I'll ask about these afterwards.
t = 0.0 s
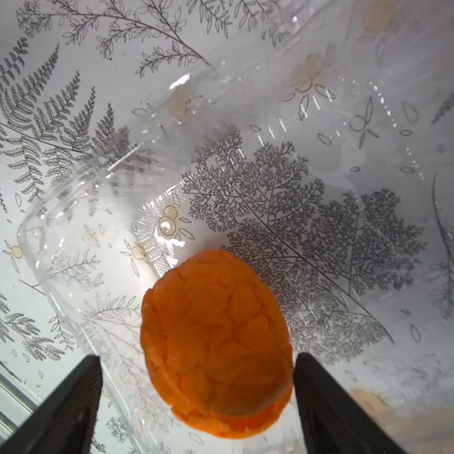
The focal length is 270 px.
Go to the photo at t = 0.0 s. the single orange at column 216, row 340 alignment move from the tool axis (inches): right: 0.3, then up: 0.6
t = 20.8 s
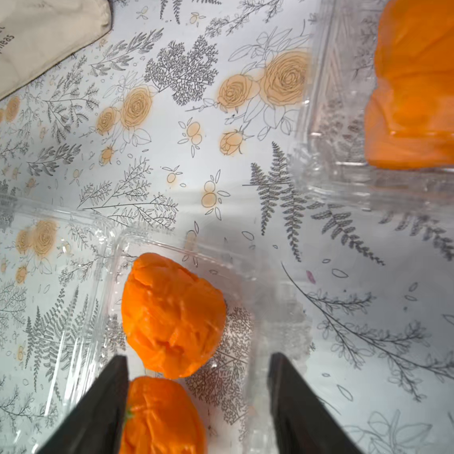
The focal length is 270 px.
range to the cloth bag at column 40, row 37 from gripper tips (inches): 16.2
